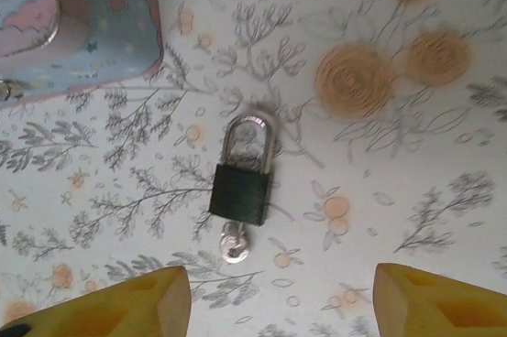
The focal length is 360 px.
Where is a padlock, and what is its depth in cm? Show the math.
Location: (241, 189)
Edges: (235, 220), (252, 116)
Apparent span = sqrt((252 - 235)^2 + (220 - 116)^2) = 105 px
Physical span: about 5.8 cm
Distance = focal length * physical span / apparent span = 360 * 5.8 / 105 = 19.9 cm
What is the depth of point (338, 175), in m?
0.19
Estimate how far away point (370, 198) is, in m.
0.18
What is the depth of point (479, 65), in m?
0.17
